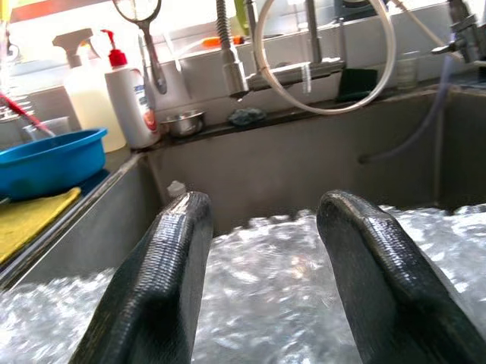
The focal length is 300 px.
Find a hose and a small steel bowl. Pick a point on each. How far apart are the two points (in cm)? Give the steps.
Hose: pixel (276, 87), depth ~ 49.2 cm
Small steel bowl: pixel (186, 124), depth ~ 52.8 cm
Gap in the image plane ~ 16.3 cm
Depth gap = 52.8 - 49.2 = 3.6 cm
Total distance = sqrt(gap in the image plane**2 + depth gap**2) = sqrt(16.3**2 + 3.6**2) = 16.7 cm
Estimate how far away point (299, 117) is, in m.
0.517
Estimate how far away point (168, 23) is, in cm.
54.1
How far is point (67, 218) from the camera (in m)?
0.305
